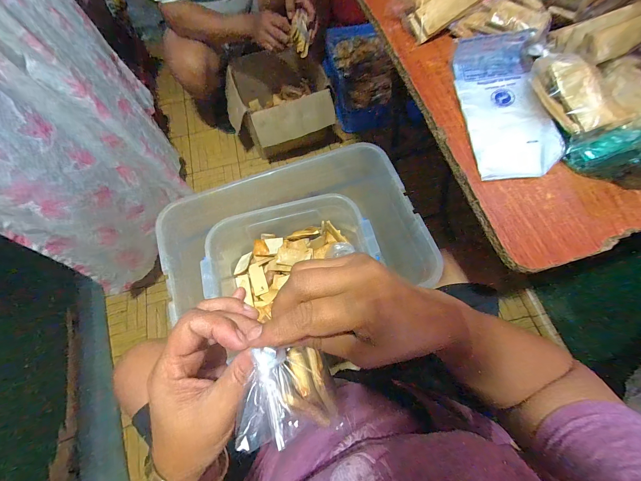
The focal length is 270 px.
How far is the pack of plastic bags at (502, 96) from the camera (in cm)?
35.6
